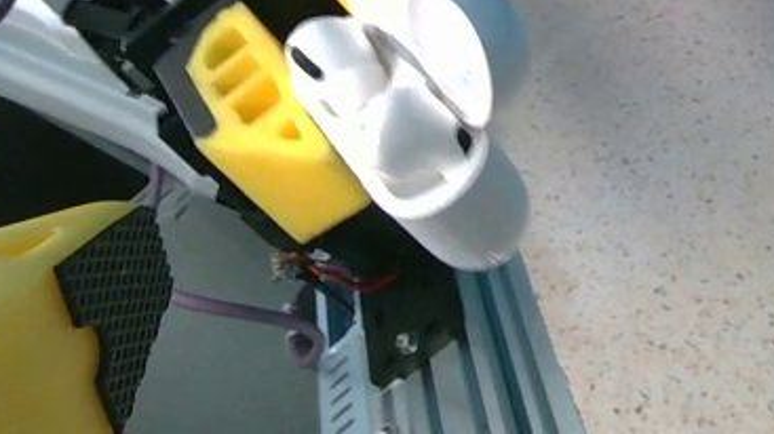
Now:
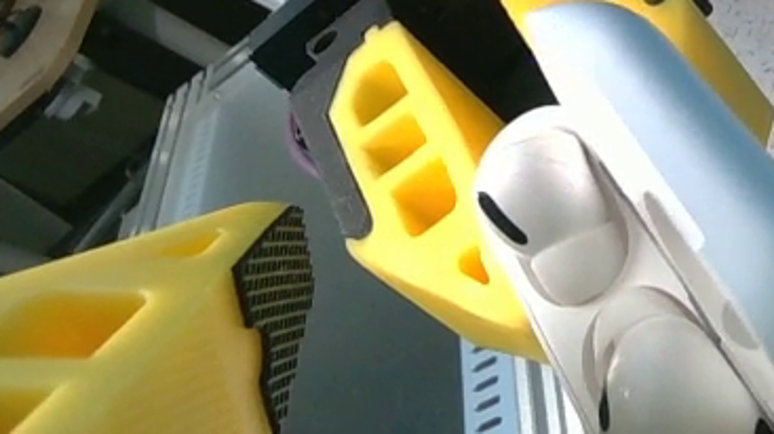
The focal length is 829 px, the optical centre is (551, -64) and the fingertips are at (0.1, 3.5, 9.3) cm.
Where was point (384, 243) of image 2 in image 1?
[224, 133]
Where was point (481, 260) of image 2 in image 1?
[295, 125]
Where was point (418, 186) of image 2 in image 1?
[252, 96]
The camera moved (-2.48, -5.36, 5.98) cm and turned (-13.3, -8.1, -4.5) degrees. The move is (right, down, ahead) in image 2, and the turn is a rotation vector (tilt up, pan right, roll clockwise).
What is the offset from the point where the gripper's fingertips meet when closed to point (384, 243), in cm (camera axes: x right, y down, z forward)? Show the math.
Same point in image 1: (224, 133)
Lens distortion: small
Corrected for the turn = (224, 133) rotated by (13.3, 8.1, 4.5) degrees = (353, -87)
Disparity in y = -87 - 243 = -330 px
Pixels from centre = -87 - (-64) = -23 px
Depth = (focal length · move down - pixels from centre · move ahead) / disparity = (829 · (-5.36) - (-23) · 5.98) / (-330) = (-4443.44 - (-137.54)) / (-330) = -4305.9 / (-330) = 13.0 cm
Right of the camera = (x - centre x) · depth / focal length = (384 - 551) · 13.0 / 829 = -2.6 cm
Down from the camera = (y - centre y) · depth / focal length = (243 - (-64)) · 13.0 / 829 = 4.8 cm
From the fingertips = (right, down, depth) - fingertips = (-2.6, 4.8, 13.0) - (0.1, 3.5, 9.3) = (-2.7, 1.3, 3.7) cm
Between the fingers? no
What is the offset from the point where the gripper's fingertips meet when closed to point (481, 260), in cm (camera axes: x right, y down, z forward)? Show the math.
Same point in image 1: (295, 125)
Lens distortion: small
Corrected for the turn = (295, 125) rotated by (13.3, 8.1, 4.5) degrees = (418, -89)
Disparity in y = -89 - 260 = -349 px
Pixels from centre = -89 - (-64) = -25 px
Depth = (focal length · move down - pixels from centre · move ahead) / disparity = (829 · (-5.36) - (-25) · 5.98) / (-349) = (-4443.44 - (-149.5)) / (-349) = -4293.94 / (-349) = 12.3 cm
Right of the camera = (x - centre x) · depth / focal length = (481 - 551) · 12.3 / 829 = -1.0 cm
Down from the camera = (y - centre y) · depth / focal length = (260 - (-64)) · 12.3 / 829 = 4.8 cm
From the fingertips = (right, down, depth) - fingertips = (-1.0, 4.8, 12.3) - (0.1, 3.5, 9.3) = (-1.1, 1.3, 3.0) cm
Between the fingers? no
